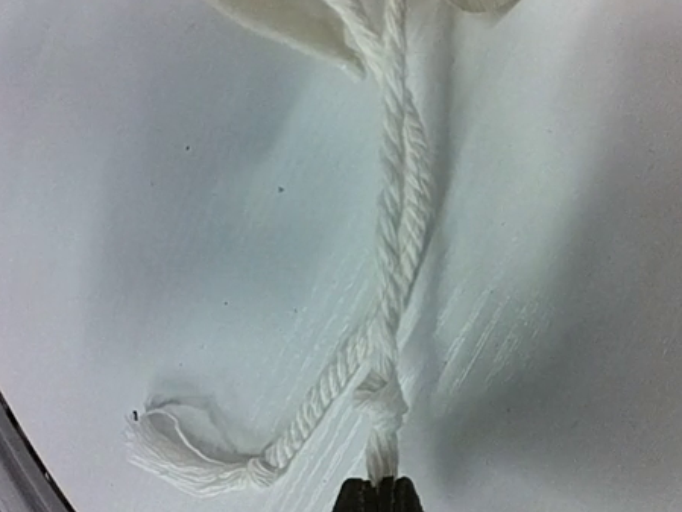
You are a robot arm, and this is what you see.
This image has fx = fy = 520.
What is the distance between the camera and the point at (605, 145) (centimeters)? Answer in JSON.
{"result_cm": 9}

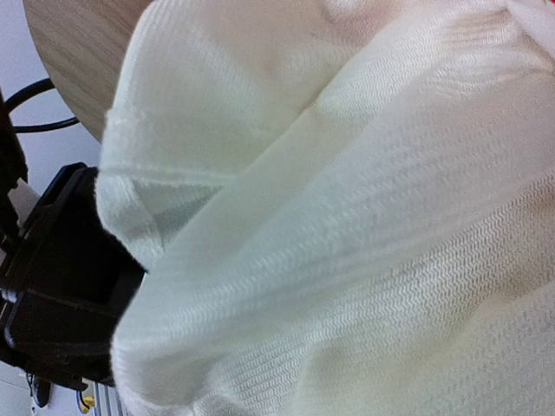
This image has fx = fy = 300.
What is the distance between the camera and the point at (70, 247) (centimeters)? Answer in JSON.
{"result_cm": 10}

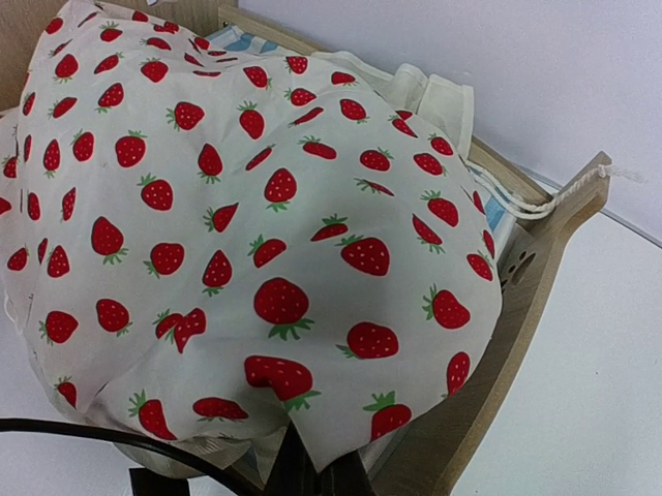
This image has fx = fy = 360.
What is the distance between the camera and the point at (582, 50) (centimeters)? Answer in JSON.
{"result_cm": 28}

